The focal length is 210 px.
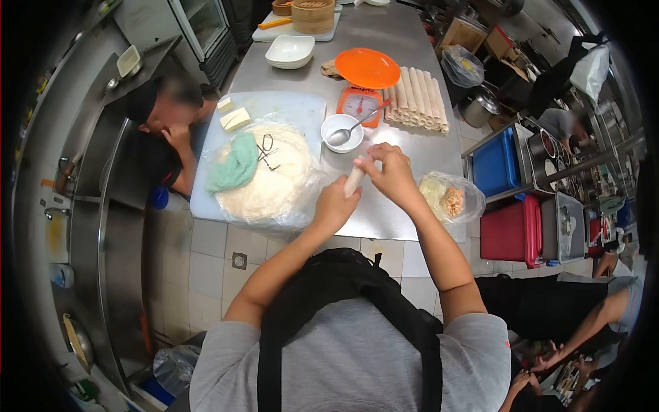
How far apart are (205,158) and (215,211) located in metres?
0.147

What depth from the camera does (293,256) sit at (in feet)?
1.141

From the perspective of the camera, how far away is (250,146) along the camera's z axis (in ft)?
1.603

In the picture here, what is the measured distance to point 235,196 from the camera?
47.0cm

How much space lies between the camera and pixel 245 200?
470 millimetres

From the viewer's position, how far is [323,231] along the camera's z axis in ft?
1.149

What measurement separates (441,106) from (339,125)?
34.5cm

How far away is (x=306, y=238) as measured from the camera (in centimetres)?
35.0

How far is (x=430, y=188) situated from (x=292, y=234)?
0.375 meters

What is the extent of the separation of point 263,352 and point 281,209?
0.326m

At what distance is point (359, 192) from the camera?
16.19 inches

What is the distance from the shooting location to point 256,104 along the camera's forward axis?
1.746ft

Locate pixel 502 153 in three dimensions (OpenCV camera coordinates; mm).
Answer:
(1068, -332, 978)

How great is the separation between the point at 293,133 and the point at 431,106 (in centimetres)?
41.5

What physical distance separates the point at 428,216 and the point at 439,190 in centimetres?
23.9

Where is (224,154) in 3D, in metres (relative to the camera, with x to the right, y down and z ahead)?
(-0.278, -0.134, 0.479)

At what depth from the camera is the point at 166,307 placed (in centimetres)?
109.9

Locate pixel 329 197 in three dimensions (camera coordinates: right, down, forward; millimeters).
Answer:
(-7, -16, 381)
